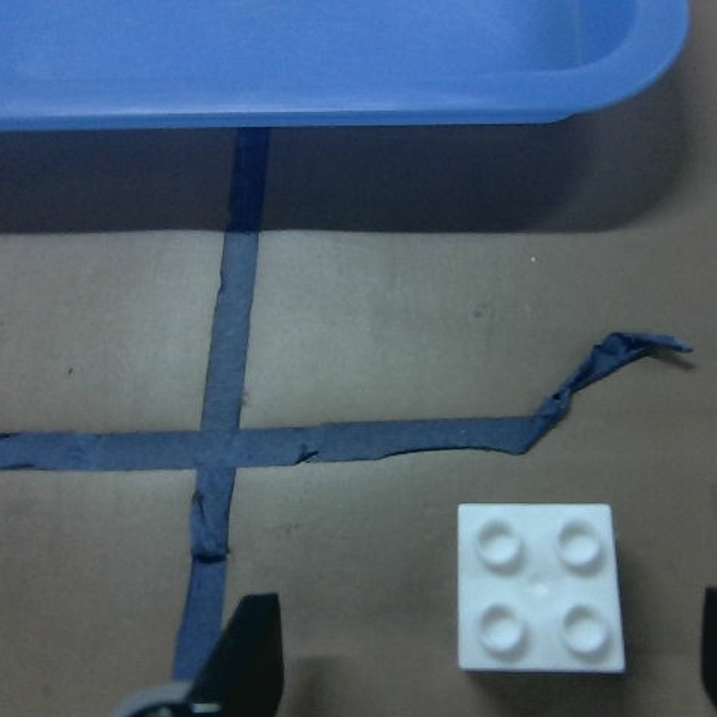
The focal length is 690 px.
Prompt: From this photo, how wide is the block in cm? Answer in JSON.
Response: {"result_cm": 3}

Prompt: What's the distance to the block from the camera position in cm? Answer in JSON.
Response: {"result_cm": 14}

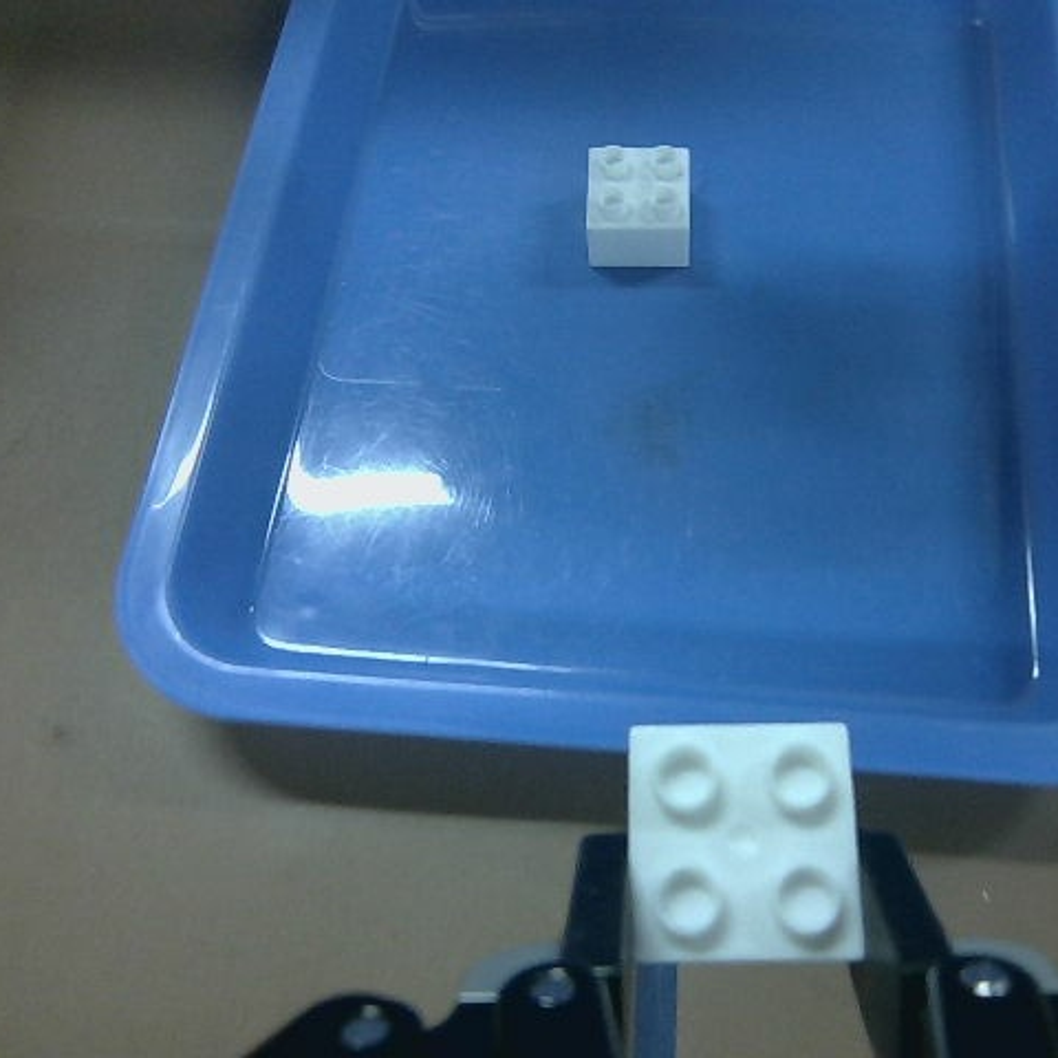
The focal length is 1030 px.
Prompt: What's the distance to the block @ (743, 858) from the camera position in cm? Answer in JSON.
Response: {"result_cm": 14}

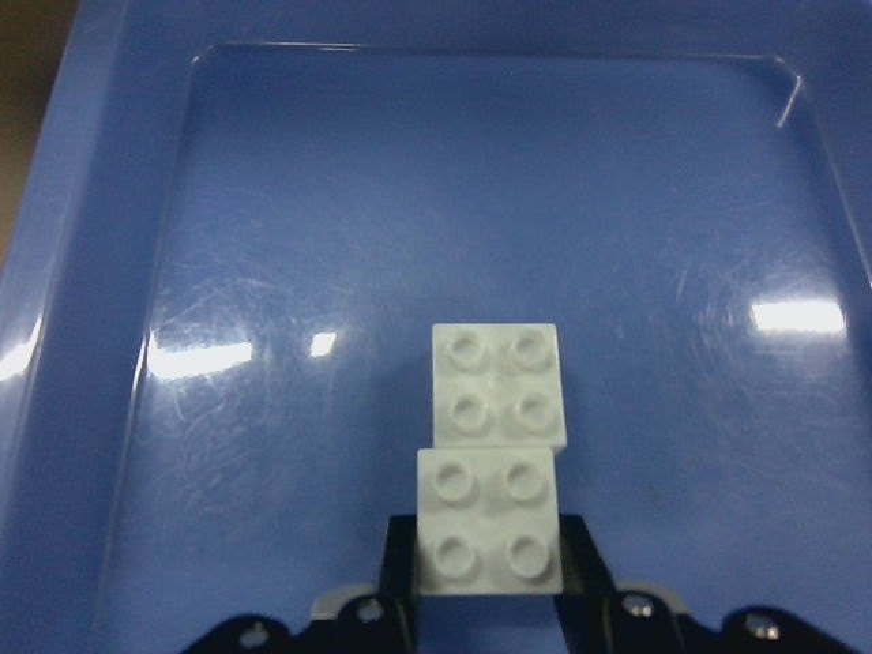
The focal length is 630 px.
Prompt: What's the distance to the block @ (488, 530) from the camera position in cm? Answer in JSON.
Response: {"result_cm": 14}

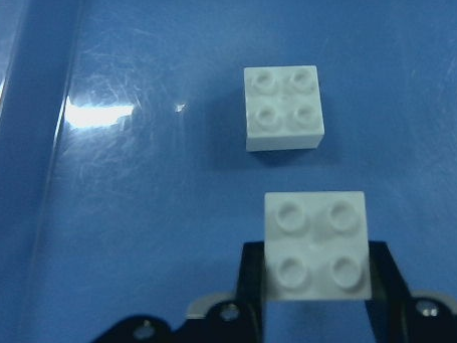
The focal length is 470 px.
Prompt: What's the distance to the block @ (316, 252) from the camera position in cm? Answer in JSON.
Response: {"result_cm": 14}

